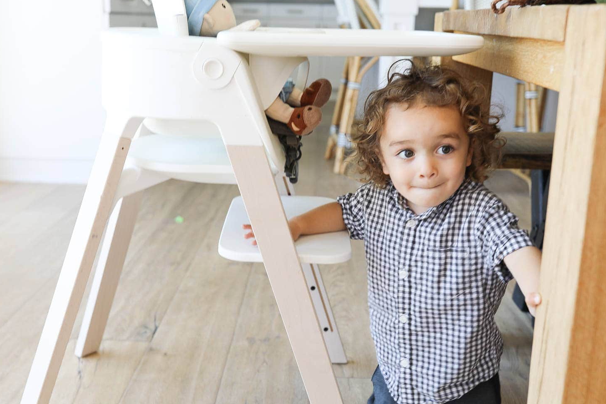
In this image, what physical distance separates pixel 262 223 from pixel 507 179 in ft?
7.38

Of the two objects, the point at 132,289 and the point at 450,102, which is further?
the point at 132,289

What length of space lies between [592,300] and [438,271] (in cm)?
39

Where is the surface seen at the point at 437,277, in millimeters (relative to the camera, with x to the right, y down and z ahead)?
(201, 113, 993)

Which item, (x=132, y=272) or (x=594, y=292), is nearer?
(x=594, y=292)

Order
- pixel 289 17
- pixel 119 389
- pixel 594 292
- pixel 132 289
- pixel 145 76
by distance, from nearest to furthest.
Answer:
pixel 594 292
pixel 145 76
pixel 119 389
pixel 132 289
pixel 289 17

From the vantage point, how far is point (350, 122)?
9.28 feet

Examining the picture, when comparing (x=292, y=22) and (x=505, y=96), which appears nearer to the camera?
(x=505, y=96)

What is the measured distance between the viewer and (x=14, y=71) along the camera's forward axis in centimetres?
262

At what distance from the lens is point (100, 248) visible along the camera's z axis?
1.97 meters

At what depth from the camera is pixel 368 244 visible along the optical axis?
106cm

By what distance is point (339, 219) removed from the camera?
1046 millimetres

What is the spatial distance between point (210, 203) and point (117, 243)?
47.2 inches

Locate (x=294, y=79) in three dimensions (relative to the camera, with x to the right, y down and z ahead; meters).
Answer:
(-0.01, -0.20, 1.09)

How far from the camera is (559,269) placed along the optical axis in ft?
2.11

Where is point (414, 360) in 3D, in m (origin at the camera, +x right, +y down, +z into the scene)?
(0.18, 0.25, 1.04)

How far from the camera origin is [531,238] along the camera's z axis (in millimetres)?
1514

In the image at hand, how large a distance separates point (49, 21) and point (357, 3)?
129 centimetres

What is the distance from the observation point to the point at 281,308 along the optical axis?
882mm

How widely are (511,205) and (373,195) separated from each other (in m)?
1.60

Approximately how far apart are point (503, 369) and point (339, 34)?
82 cm

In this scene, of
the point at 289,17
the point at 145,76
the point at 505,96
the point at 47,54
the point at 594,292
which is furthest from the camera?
the point at 289,17

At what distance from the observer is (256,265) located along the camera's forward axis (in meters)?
1.83
